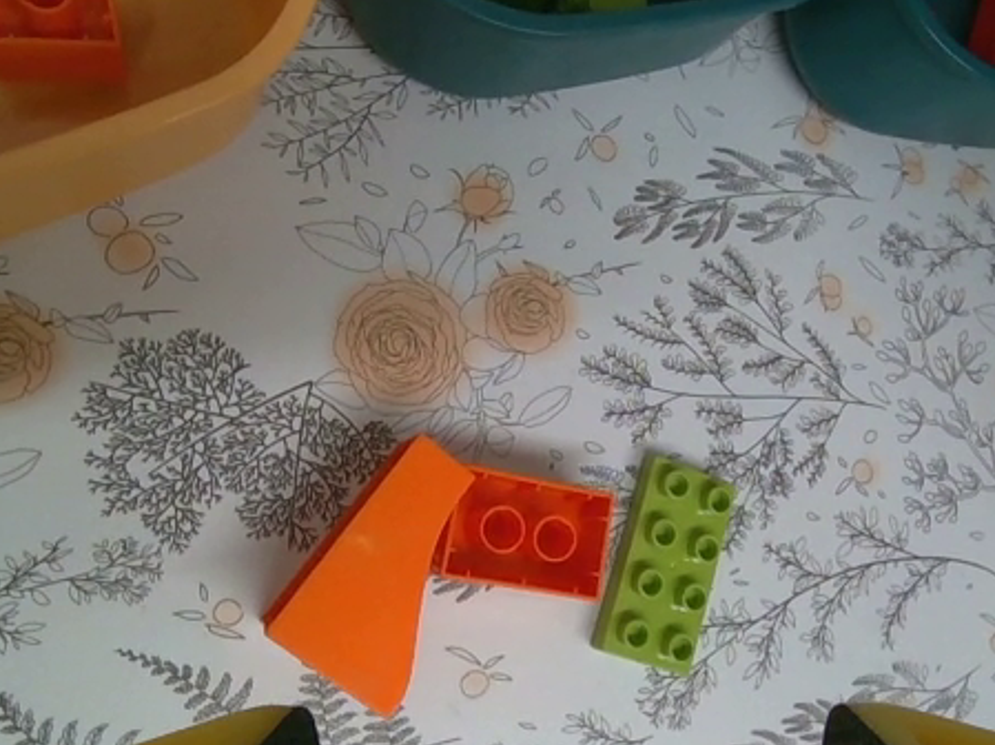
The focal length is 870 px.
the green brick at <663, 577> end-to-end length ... 6.3 centimeters
